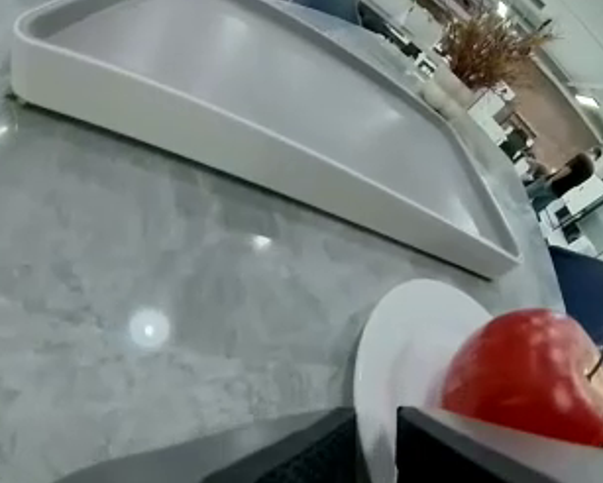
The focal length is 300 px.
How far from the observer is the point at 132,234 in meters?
0.113

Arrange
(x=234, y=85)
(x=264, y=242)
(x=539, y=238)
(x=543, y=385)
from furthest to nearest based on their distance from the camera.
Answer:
1. (x=539, y=238)
2. (x=234, y=85)
3. (x=264, y=242)
4. (x=543, y=385)

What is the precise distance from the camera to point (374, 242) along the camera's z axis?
7.18 inches

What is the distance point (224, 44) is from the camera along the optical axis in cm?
22.5

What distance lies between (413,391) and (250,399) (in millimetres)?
78

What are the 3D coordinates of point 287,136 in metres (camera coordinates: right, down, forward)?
(-0.010, -0.068, 0.191)

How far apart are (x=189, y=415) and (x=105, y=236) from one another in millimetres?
70

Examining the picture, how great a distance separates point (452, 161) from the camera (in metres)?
0.332

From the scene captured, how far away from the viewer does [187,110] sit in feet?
0.412

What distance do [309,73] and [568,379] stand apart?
30.3 centimetres

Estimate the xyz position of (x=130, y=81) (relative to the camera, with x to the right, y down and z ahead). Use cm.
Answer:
(-7.2, -6.5, 11.4)

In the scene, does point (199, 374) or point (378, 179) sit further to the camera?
point (378, 179)

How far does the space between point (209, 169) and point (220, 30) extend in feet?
0.557

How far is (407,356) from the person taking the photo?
0.134 m

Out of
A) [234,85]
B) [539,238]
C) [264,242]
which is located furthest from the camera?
[539,238]

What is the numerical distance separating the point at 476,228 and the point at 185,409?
279 mm

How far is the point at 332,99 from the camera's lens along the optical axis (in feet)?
0.856

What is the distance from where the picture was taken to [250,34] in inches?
10.24

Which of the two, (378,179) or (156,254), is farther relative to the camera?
(378,179)

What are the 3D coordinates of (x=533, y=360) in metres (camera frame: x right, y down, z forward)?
(0.086, 0.045, 0.084)

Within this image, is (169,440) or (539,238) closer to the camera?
(169,440)

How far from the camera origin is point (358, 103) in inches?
11.23
